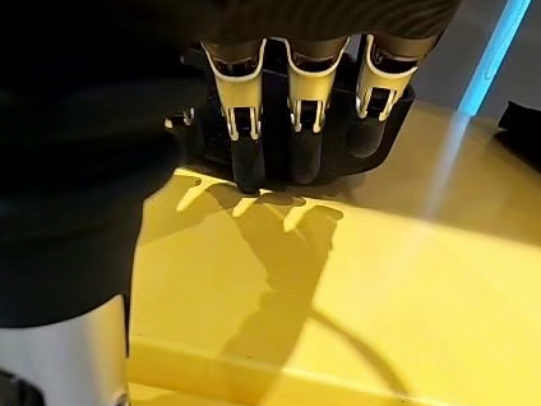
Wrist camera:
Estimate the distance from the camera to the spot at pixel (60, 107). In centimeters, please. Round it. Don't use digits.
four centimetres
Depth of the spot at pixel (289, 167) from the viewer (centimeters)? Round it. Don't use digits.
eighteen centimetres
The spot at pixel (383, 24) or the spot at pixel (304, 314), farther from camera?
the spot at pixel (304, 314)
